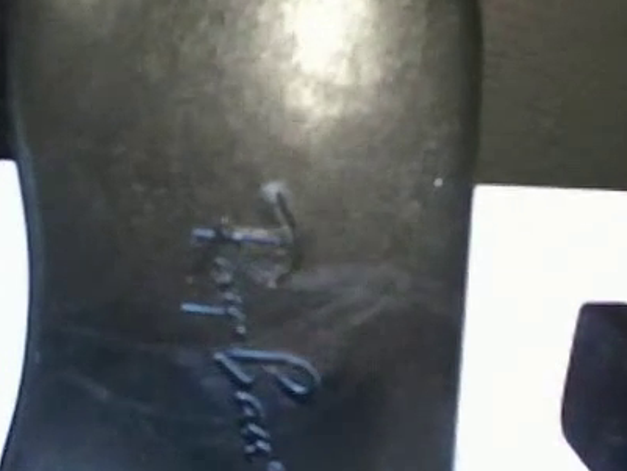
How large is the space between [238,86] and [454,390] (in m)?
0.06

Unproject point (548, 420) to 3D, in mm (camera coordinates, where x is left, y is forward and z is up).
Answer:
(-44, 239, -36)

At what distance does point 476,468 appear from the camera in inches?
9.30

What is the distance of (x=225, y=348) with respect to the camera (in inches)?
6.89

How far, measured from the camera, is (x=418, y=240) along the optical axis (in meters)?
0.18

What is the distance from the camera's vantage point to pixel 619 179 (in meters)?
0.24

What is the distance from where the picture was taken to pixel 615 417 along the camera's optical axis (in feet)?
0.53

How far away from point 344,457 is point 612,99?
9.7 centimetres

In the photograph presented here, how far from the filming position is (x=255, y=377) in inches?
6.93

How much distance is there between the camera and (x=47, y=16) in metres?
0.17

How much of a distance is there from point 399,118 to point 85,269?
5.2cm

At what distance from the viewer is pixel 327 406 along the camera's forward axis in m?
0.18

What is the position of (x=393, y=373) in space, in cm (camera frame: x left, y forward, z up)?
(-1.1, 18.1, -2.1)

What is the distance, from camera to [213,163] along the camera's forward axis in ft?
0.57

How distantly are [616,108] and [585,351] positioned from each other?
0.273ft

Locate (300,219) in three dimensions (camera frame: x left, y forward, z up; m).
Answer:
(0.002, 0.176, 0.002)

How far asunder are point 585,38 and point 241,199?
9.2 centimetres

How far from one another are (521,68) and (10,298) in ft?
0.35
